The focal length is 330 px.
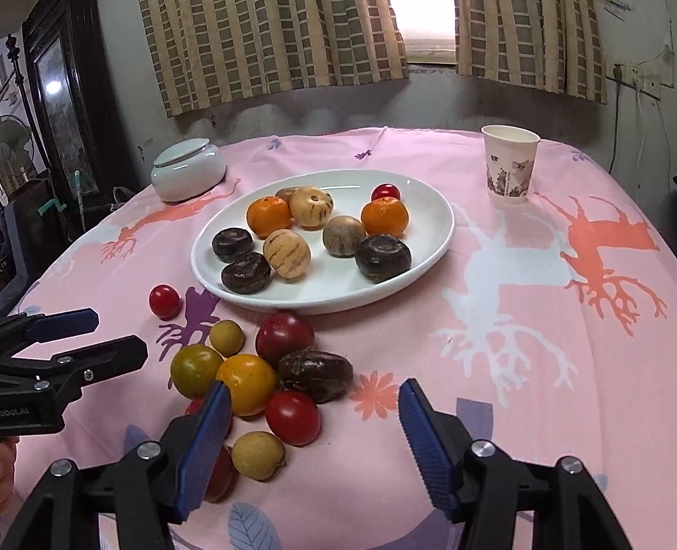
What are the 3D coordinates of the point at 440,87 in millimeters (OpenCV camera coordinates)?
(327, -594, 866)

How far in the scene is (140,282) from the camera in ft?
1.065

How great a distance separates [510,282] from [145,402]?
1.009ft

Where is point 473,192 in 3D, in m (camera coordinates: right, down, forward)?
(0.170, -0.105, 0.375)

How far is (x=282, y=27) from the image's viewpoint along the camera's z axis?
0.776m

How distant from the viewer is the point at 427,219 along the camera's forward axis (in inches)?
12.48

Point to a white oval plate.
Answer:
(338, 286)

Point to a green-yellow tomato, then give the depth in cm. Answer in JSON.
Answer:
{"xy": [193, 369], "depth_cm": 18.4}

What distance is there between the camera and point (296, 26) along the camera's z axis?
76.3 centimetres

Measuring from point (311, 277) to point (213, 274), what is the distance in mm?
91

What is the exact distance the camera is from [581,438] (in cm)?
13.3

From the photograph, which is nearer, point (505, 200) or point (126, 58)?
point (505, 200)

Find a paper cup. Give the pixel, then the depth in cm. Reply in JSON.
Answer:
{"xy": [509, 169], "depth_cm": 32.0}

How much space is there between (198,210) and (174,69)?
0.970m

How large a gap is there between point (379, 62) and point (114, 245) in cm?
84.2

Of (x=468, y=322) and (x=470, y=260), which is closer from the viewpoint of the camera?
(x=468, y=322)

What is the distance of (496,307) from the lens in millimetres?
227

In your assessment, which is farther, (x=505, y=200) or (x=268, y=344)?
(x=505, y=200)

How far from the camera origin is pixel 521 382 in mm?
175

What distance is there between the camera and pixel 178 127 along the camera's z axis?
1.186 metres
